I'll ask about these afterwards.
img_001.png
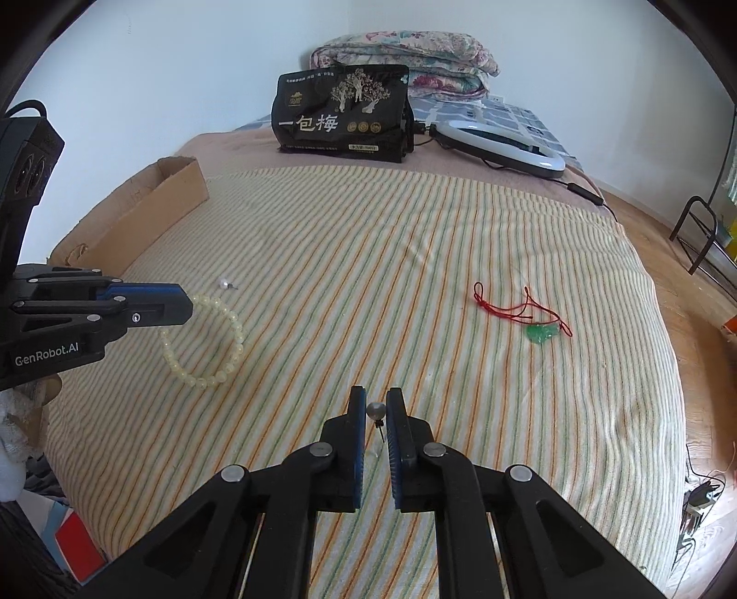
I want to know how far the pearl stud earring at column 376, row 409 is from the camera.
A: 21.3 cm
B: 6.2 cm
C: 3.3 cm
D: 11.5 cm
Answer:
D
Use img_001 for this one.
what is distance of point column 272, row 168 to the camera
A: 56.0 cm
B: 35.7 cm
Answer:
B
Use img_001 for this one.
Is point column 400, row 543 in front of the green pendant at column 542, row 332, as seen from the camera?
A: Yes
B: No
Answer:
A
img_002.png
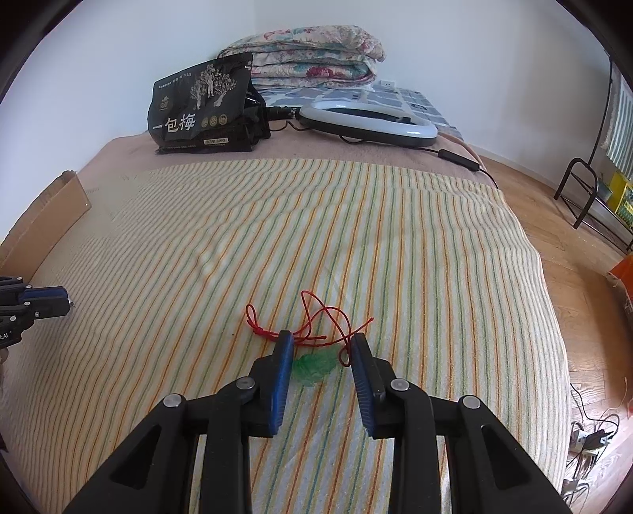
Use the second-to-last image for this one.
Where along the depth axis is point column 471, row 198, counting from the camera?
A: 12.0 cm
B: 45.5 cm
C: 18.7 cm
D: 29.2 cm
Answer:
D
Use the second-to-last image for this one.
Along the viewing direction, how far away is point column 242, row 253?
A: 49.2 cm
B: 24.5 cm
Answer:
B
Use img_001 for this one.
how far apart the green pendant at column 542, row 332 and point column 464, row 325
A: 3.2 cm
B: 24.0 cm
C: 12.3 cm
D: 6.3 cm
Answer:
D
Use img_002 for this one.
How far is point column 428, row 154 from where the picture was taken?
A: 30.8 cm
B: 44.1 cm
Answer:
A
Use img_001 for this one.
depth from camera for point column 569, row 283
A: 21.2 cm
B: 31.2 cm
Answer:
A
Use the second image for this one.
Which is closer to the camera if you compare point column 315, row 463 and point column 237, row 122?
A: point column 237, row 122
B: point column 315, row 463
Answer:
B
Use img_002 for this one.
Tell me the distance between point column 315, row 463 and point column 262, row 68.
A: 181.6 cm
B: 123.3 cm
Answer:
B
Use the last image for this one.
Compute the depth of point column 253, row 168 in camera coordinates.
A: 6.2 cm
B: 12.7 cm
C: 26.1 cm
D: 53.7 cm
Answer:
C
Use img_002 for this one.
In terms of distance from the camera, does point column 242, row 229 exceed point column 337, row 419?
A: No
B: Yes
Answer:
B
